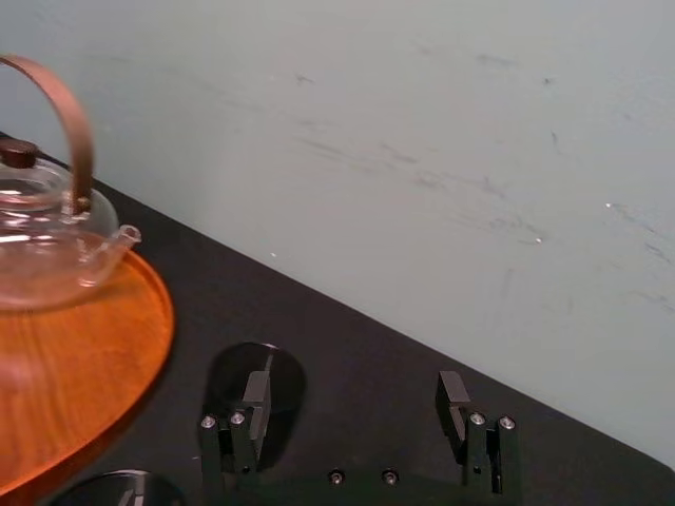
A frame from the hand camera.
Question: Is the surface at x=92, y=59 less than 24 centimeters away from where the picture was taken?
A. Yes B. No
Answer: B.

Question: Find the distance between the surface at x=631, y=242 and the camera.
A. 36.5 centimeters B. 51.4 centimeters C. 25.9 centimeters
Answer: A.

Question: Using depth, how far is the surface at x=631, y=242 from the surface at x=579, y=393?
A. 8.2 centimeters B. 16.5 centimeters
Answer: B.

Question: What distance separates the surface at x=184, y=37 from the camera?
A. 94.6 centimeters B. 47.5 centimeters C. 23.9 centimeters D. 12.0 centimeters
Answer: B.

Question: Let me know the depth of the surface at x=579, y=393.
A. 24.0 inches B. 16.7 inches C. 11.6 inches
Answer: B.

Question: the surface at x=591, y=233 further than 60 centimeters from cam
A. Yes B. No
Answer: B.

